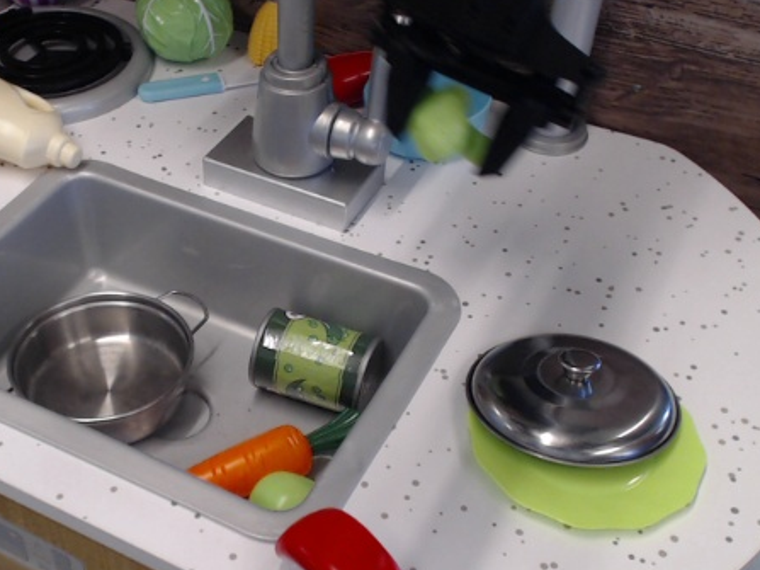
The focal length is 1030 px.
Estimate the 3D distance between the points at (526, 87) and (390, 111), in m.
0.063
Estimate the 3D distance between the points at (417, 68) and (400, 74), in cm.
0.9
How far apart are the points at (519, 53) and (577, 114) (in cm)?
3.7
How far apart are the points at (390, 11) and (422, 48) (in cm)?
2.1
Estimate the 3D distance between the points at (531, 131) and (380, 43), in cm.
7.9
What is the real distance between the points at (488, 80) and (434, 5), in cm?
4.0
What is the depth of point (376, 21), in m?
0.458
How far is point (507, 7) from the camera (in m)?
0.413
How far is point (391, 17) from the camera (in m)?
0.455
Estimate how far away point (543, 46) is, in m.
0.436
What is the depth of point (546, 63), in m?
0.430
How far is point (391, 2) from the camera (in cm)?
44.7
